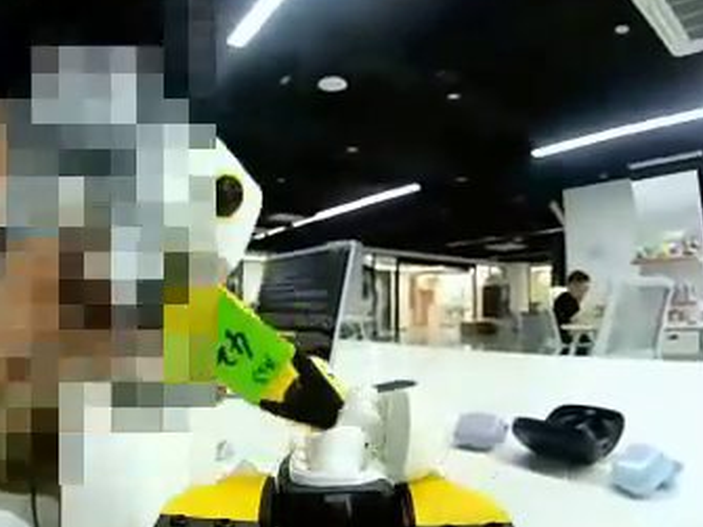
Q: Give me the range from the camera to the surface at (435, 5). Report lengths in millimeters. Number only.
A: 2363
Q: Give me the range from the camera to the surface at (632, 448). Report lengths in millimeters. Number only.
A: 278
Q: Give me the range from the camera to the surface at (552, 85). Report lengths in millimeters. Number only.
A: 3026
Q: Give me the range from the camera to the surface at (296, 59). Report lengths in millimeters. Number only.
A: 3052
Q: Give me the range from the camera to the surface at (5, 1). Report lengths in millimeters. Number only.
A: 1827
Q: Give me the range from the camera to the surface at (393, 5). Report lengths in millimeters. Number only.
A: 2405
